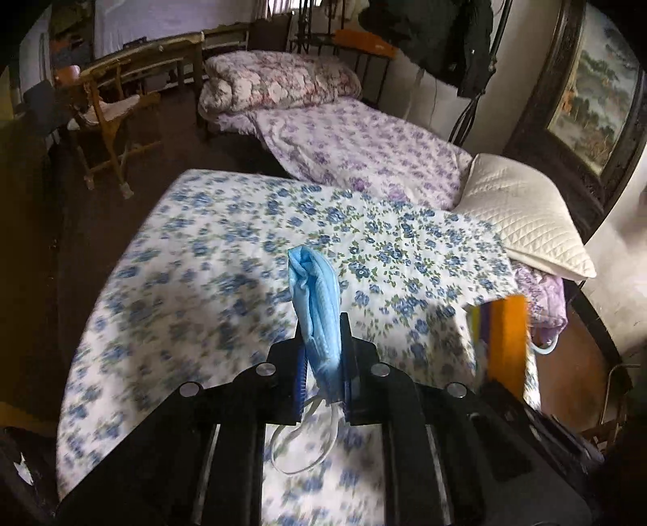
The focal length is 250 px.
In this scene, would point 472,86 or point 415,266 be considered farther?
point 472,86

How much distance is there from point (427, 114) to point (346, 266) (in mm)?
1413

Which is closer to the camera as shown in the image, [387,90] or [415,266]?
[415,266]

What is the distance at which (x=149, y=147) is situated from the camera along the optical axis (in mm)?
1095

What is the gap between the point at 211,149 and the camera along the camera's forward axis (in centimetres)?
128.0

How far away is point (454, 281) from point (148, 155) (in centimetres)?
169.9

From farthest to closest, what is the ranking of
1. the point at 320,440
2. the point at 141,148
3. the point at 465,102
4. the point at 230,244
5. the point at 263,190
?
the point at 141,148 > the point at 465,102 > the point at 263,190 > the point at 230,244 > the point at 320,440

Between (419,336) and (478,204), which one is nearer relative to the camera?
(419,336)

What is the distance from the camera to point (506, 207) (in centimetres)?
46.5

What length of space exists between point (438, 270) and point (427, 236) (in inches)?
2.02

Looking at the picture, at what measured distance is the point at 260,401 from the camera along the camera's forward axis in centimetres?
6.1

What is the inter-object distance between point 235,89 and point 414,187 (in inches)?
32.13

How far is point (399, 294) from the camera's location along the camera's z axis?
0.232 m

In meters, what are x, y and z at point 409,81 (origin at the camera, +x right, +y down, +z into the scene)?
(0.511, -1.061, 1.142)

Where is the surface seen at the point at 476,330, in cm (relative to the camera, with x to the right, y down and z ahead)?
(12.5, 5.8, 17.1)

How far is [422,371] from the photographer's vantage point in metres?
0.185

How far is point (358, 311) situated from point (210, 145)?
1.509m

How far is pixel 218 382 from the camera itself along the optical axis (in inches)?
6.23

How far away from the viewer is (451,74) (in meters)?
0.712

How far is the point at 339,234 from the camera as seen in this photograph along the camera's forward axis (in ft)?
0.887

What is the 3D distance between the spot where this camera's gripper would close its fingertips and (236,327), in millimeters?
94

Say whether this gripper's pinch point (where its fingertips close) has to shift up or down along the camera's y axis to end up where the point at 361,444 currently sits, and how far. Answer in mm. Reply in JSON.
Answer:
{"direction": "down", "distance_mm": 100}

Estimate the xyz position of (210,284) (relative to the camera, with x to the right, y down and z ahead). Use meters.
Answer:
(-0.102, 0.023, 0.208)

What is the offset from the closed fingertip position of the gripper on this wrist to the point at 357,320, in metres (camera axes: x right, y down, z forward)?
(0.029, 0.018, 0.078)

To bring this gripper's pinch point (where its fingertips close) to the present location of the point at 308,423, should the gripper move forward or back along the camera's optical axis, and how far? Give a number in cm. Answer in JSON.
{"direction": "forward", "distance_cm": 2.0}

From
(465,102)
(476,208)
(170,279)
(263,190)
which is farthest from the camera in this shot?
(465,102)

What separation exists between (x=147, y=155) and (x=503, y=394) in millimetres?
1787
